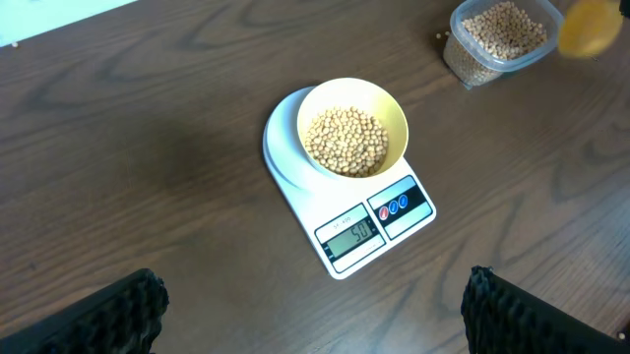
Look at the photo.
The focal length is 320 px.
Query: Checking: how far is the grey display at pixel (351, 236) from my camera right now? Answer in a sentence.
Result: I'd estimate 0.364 m.
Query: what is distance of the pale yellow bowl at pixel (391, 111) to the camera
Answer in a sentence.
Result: Its depth is about 0.362 m.
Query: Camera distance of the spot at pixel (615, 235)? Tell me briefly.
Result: Close to 0.427 m.
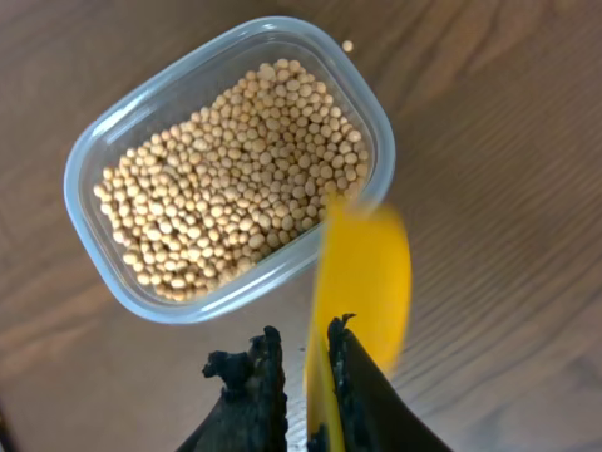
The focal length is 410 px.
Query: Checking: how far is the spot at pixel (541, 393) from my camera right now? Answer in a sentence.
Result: I'd estimate 0.246 m.
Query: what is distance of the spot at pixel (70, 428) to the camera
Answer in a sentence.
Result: Its depth is about 0.267 m.
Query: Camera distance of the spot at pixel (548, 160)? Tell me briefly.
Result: Close to 0.256 m.
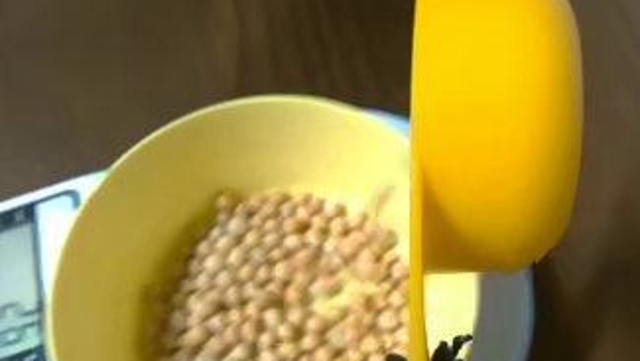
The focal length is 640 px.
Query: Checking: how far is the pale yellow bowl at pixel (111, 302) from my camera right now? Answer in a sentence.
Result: I'd estimate 0.205 m.
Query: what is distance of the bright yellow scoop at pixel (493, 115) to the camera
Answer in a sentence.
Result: Its depth is about 0.100 m.
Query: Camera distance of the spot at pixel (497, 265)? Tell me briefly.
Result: Close to 0.115 m.
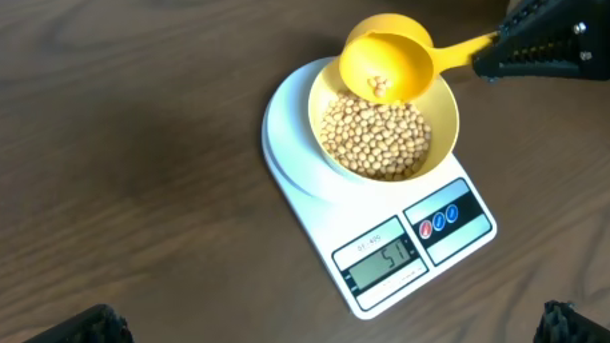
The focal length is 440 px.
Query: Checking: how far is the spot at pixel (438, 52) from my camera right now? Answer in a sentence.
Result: I'd estimate 0.272 m.
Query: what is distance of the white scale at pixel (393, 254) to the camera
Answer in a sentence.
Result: Its depth is about 0.363 m.
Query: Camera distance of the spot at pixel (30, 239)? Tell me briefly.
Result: Close to 0.370 m.
